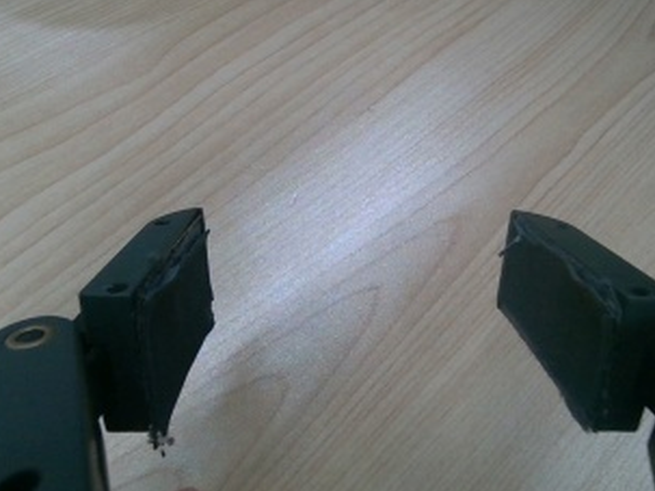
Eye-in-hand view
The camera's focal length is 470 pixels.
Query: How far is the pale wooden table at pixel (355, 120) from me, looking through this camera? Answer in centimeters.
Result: I'd estimate 17.9 centimeters.
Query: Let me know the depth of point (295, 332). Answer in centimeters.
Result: Maybe 14.3 centimeters.
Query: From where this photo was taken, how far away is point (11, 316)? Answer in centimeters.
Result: I'd estimate 13.9 centimeters.
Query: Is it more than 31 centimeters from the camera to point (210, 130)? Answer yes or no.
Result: No
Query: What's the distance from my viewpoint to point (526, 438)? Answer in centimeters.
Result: Estimated at 13.5 centimeters.
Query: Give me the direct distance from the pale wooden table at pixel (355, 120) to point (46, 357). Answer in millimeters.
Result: Best guess: 139 millimeters.
